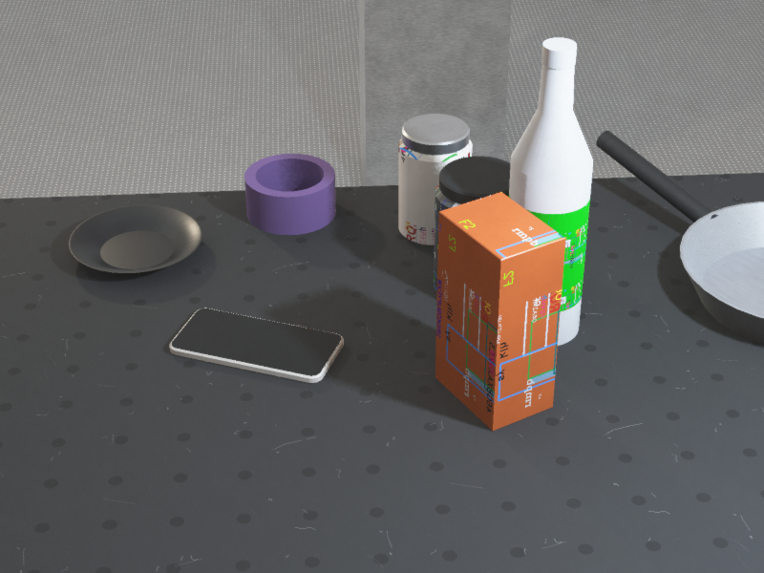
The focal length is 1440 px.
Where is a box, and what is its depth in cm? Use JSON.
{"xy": [498, 308], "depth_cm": 122.6}
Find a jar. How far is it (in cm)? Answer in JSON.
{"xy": [423, 167], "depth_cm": 150.7}
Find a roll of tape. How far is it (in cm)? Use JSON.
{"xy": [292, 204], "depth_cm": 156.5}
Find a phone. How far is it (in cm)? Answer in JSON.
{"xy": [258, 345], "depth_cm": 139.7}
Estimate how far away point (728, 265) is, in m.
1.524
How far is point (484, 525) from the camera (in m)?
1.194
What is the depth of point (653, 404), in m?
1.330
